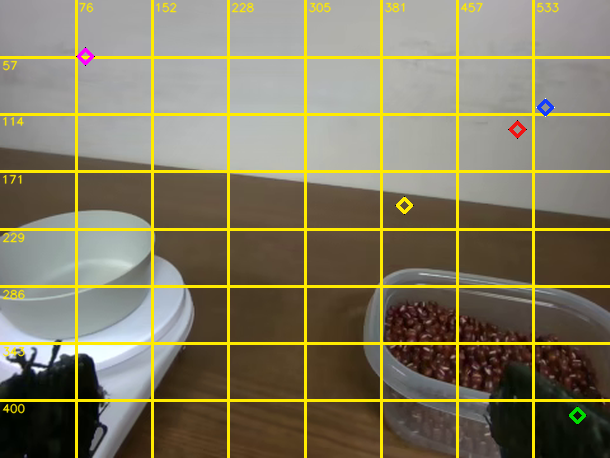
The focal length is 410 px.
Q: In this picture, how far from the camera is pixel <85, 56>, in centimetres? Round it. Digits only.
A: 63
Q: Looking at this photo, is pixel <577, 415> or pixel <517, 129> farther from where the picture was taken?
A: pixel <517, 129>
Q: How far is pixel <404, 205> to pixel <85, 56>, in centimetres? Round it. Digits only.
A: 54
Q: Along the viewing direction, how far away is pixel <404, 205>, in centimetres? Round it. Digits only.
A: 58
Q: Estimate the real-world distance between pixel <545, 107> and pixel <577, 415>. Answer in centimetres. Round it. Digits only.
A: 55
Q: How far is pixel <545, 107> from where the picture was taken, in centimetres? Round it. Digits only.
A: 52
